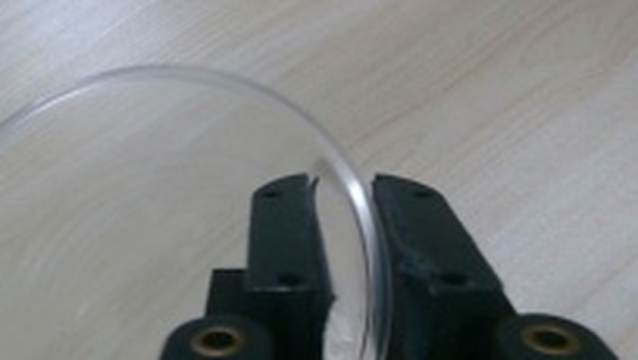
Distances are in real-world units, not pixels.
- How much distance lies between point x=473, y=302 and point x=561, y=264, point to point?
- 4.3in
- is point x=473, y=302 closer than 4in to the camera
- Yes
- Find out if point x=186, y=17 is farther than 20in from the camera
- No
- Quick check: how far is point x=561, y=139 from point x=370, y=14?
- 3.0in
- Which is closer to the camera if you compare point x=561, y=264 and point x=370, y=14?
- Point x=561, y=264
- I'd like the distance from the camera to point x=561, y=139.
- 7.7in
- Point x=367, y=151 — depth?
- 8.0in
